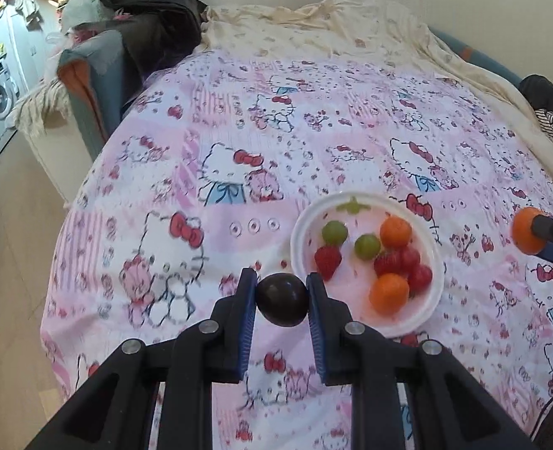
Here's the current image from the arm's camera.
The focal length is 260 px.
Looking at this photo, would you say the spot at pixel (352,176) is nearer to the camera than the spot at pixel (305,343)? Format: JSON
=> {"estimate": false}
Where along the depth axis is the spot at pixel (293,415), counting from the camera? Measure in inches. No need to be exact. Format: JSON
=> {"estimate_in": 7}
In this picture, how far from the camera is the spot at pixel (96,279)? Measure in inches. No need to be exact. Format: JSON
=> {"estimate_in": 9}
